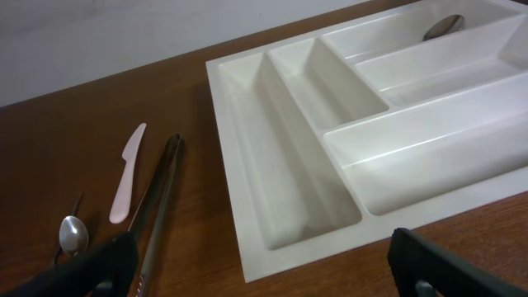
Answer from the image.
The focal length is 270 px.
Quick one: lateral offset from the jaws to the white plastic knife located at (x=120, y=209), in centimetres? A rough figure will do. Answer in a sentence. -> The lateral offset of the white plastic knife located at (x=120, y=209) from the gripper fingertips is 16 centimetres to the left.
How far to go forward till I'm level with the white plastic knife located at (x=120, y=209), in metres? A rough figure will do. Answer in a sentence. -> The approach-axis offset between the TCP and the white plastic knife located at (x=120, y=209) is 0.16 metres.
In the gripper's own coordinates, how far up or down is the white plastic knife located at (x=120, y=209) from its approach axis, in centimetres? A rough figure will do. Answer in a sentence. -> The TCP, moving up or down in gripper coordinates to center on the white plastic knife located at (x=120, y=209), needs to go 12 centimetres down.
